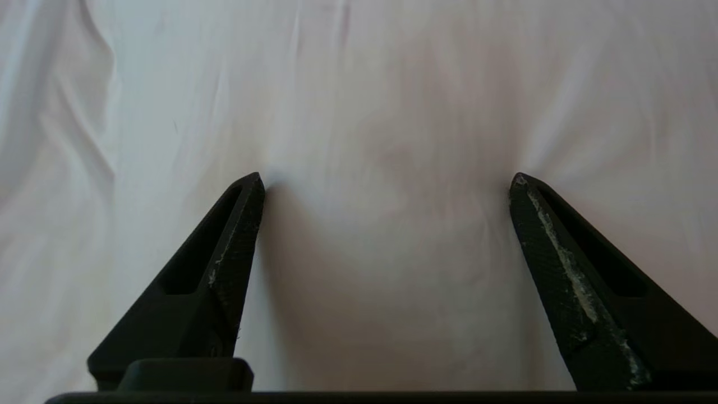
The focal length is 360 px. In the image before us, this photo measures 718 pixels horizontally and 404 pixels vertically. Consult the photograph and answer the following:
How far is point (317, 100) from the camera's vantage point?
0.932 ft

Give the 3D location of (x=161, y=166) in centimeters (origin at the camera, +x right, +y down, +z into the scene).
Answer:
(-16.6, -3.1, 30.0)

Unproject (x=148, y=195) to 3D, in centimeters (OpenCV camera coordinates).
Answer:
(-17.6, -0.7, 29.8)

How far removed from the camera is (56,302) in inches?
11.40

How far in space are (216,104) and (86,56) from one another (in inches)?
5.01

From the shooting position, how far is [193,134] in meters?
0.301

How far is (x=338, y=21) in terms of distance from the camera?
29.1 centimetres

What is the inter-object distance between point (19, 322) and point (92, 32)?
0.250 metres

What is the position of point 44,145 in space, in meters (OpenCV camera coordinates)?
(-0.266, -0.050, 0.302)

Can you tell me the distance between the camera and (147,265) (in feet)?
0.960

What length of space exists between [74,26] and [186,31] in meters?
0.099

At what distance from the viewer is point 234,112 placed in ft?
0.974

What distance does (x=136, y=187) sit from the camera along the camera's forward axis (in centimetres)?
29.9

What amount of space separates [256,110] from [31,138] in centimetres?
19.4

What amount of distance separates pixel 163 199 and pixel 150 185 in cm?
1.7

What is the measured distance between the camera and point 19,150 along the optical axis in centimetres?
30.1

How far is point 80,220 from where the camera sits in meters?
0.296

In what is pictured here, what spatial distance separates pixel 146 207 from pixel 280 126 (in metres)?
0.131
